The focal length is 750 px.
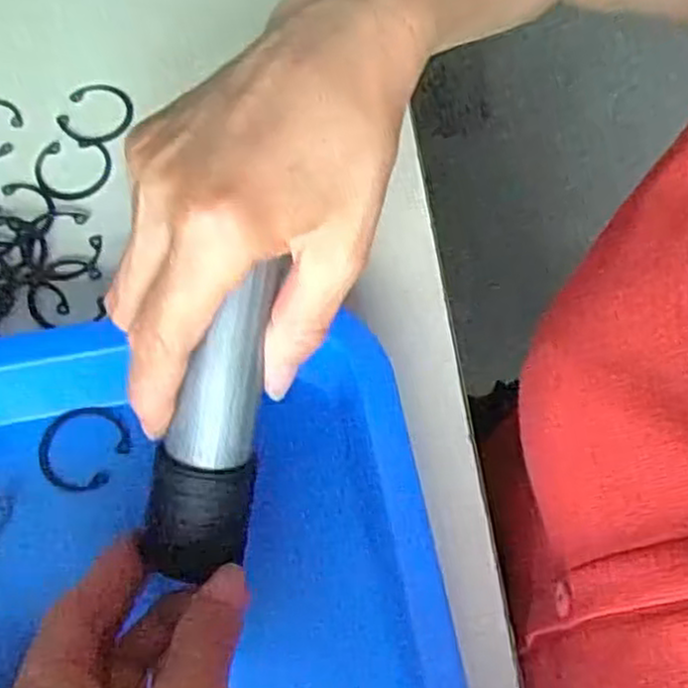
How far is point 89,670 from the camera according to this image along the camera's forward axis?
0.711ft

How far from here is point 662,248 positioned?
0.230 m

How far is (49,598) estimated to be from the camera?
29.8 cm

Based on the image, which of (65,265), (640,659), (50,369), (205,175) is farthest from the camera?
(65,265)

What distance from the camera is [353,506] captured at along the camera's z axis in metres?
0.319

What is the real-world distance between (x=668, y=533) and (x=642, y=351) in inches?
2.11

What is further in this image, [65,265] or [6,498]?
[65,265]

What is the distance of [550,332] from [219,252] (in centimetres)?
11.9

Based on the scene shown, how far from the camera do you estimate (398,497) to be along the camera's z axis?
1.059 feet

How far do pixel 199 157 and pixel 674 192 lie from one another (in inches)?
5.74

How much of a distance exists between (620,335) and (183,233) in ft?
0.440

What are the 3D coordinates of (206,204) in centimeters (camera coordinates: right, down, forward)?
(-3.9, -3.9, 21.5)

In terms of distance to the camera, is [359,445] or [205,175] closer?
[205,175]

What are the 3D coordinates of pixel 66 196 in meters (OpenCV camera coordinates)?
(-0.133, -0.070, 0.367)

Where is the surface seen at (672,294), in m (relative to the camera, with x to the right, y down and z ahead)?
(0.096, -0.014, 0.217)

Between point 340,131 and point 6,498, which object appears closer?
point 340,131

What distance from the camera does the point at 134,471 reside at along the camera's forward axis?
31.2 cm

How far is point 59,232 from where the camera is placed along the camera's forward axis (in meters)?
0.356

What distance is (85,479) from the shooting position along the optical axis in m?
0.311

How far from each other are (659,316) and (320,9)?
0.142 metres

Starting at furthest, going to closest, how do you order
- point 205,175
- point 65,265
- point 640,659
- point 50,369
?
point 65,265
point 50,369
point 205,175
point 640,659

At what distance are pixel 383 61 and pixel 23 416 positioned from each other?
0.205 m

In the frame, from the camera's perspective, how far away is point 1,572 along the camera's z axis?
29.8cm
